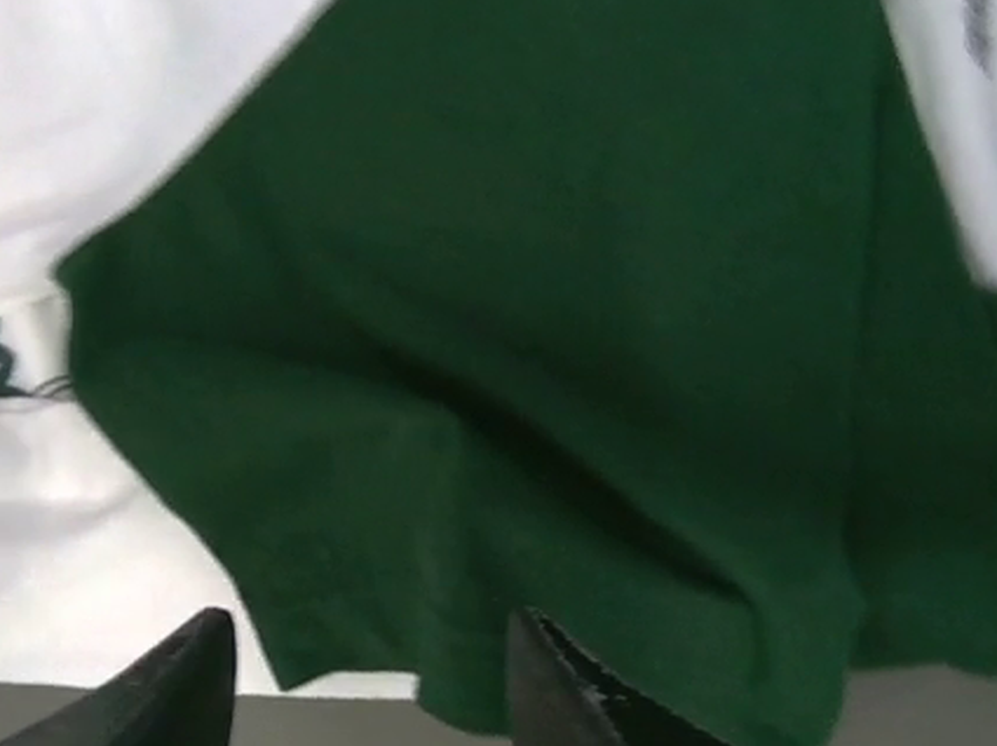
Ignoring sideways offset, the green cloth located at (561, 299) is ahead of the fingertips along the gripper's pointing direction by 4.2 in.
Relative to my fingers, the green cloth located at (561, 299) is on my right.
